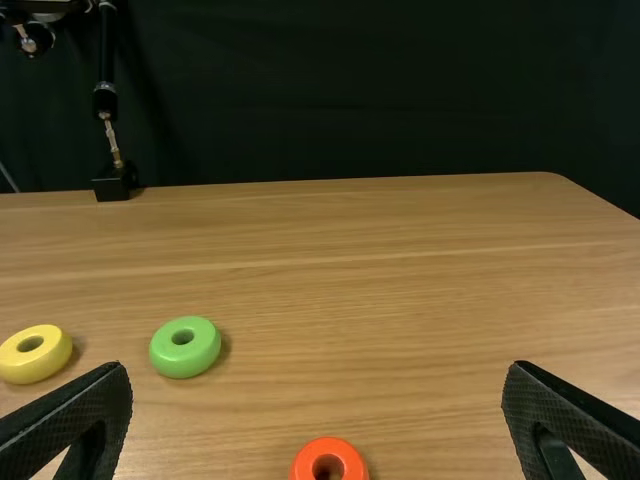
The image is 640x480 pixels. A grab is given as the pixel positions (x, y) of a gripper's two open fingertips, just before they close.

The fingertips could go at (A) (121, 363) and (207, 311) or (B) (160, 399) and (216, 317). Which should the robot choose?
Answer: B

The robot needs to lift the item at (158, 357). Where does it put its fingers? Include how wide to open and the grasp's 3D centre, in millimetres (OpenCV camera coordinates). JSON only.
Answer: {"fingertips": [[138, 368], [233, 338]], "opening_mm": 74, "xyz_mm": [-98, 87, 302]}

